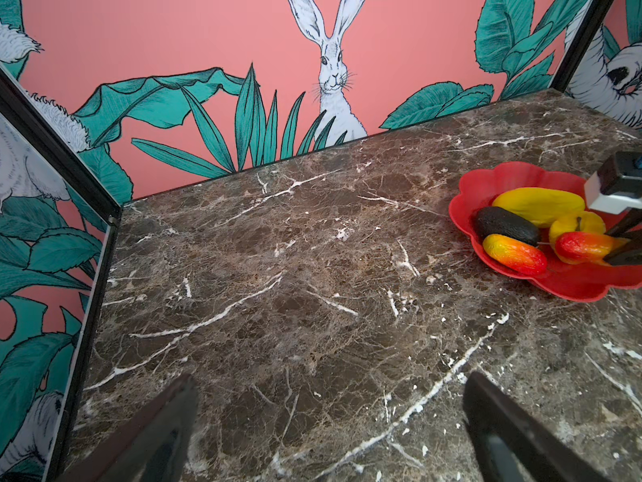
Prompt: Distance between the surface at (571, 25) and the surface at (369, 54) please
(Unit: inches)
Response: 21.8

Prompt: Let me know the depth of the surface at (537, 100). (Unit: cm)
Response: 67.7

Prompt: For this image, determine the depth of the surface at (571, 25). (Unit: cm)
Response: 64.3

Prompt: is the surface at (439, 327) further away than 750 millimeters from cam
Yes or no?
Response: No

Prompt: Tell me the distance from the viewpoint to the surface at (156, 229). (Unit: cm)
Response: 52.6

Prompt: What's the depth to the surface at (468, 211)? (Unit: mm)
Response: 457

